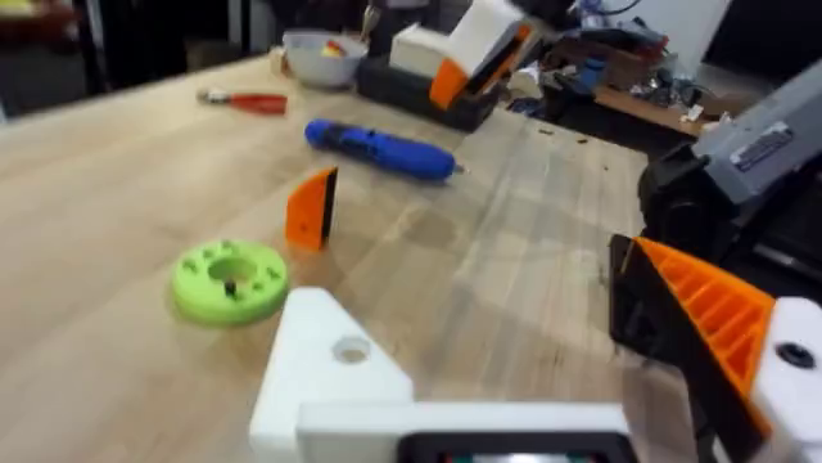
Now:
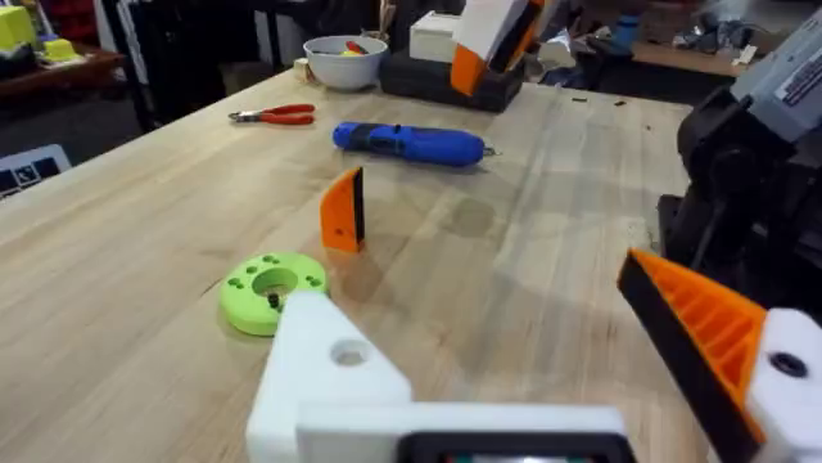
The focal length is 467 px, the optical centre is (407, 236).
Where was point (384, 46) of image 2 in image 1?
[364, 51]
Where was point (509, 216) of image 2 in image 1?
[472, 234]
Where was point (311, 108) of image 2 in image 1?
[284, 100]
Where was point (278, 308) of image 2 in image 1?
[234, 296]
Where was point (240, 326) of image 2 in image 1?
[191, 310]
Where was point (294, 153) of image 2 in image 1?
[263, 141]
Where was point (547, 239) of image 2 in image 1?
[506, 261]
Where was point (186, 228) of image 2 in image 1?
[140, 202]
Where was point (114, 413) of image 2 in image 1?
[40, 390]
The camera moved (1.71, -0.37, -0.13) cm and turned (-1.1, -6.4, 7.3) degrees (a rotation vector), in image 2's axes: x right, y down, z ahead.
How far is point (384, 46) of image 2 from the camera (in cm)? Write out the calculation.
Match in image 1: (364, 51)
Lens distortion: small
Without the rotation = (364, 51) rotated by (1.1, 6.4, -7.3) degrees = (392, 46)
Shift in x = 392 - 384 = 8 px, too small to triangulate
Depth by eye ≈ 84.9 cm
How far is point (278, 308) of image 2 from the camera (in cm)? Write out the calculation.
Match in image 1: (234, 296)
Lens distortion: small
Without the rotation = (234, 296) rotated by (1.1, 6.4, -7.3) degrees = (299, 303)
Shift in x = 299 - 278 = 21 px
Pixels from centre = 299 - 407 = -108 px
Depth = (focal length · move right - pixels from centre · move ahead) / shift = (467 · 1.71 - (-108) · (-0.13)) / 21 = (798.57 - 14.04) / 21 = 784.53 / 21 = 37.4 cm
